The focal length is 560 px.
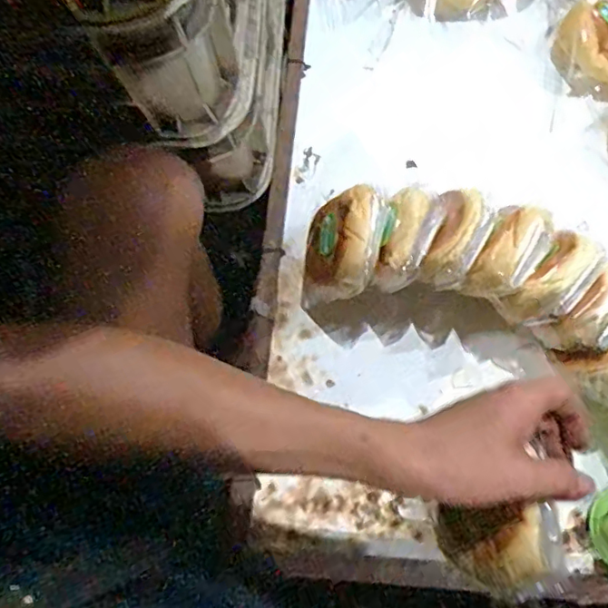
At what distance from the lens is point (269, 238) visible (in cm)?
54.8

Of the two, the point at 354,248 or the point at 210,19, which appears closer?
the point at 210,19

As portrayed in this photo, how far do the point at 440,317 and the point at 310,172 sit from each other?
194mm

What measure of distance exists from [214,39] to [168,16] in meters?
0.07

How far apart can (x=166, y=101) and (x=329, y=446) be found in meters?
0.26

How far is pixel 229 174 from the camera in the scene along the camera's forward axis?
1.679 feet

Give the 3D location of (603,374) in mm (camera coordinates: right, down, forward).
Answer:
(235, 55, 431)

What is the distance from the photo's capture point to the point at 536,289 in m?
0.44

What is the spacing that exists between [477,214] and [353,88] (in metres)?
0.22

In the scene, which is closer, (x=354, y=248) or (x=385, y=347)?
(x=354, y=248)

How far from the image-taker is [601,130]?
0.54m

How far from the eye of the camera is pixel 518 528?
1.100 ft

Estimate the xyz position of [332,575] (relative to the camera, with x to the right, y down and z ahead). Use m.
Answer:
(0.025, 0.222, 0.487)

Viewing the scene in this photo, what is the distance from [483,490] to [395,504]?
188 mm

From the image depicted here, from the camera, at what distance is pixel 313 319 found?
1.743 ft

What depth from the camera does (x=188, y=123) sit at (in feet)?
1.42

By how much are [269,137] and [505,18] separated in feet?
0.95

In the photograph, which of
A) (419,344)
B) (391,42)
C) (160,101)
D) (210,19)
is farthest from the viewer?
(391,42)

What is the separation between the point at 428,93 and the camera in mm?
566

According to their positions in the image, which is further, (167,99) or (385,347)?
(385,347)

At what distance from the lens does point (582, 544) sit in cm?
47.0

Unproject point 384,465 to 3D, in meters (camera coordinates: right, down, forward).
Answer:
(0.045, 0.088, 0.319)

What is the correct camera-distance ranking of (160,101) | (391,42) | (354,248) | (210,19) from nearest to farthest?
(210,19) → (160,101) → (354,248) → (391,42)
